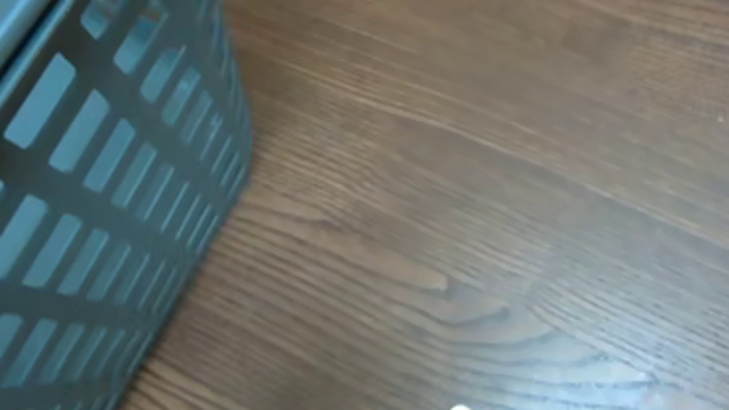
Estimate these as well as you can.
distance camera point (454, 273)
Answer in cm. Around 38.8 cm
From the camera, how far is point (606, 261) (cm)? Around 38.4 cm
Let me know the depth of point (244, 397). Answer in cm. Around 37.4 cm
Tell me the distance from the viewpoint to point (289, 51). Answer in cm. Around 43.6 cm
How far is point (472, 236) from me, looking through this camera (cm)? Around 39.4 cm
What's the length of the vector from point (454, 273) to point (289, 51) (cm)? Around 18.6 cm
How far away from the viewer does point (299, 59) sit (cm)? Around 43.3 cm
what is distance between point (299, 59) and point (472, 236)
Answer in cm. Around 16.6 cm
